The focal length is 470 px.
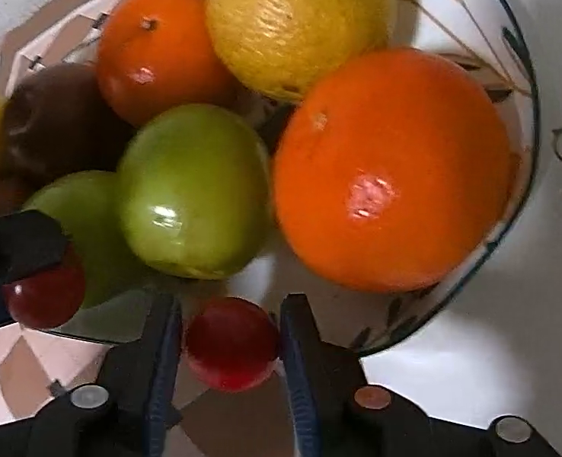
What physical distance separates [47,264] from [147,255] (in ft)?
0.117

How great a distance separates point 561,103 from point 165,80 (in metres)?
0.140

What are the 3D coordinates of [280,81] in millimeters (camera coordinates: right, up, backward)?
(0, 43, -134)

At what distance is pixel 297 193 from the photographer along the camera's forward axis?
11.4 centimetres

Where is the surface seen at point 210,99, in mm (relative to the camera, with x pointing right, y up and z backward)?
(-26, 48, -169)

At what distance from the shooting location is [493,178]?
0.322ft

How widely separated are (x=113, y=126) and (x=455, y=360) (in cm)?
16.3

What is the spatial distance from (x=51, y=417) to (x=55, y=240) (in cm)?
6.9

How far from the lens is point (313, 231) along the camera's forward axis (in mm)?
112

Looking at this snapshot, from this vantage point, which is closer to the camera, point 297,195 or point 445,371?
point 297,195

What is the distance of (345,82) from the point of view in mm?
109

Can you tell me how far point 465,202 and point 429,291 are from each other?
33 mm

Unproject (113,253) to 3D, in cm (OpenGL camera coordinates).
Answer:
(-6.0, -1.0, -16.2)

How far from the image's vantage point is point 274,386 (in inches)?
6.52

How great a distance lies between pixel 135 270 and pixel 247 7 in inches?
4.06

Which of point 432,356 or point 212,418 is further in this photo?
point 212,418

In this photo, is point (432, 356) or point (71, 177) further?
point (71, 177)

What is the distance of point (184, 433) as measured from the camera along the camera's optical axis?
180 mm

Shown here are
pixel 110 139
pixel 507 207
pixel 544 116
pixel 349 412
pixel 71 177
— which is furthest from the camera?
pixel 110 139

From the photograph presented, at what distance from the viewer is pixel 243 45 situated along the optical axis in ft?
0.430

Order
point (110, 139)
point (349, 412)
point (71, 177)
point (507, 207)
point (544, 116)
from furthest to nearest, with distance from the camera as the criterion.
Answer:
point (110, 139) → point (71, 177) → point (544, 116) → point (507, 207) → point (349, 412)

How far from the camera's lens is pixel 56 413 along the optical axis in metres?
0.068

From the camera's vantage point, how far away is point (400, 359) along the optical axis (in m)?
0.146
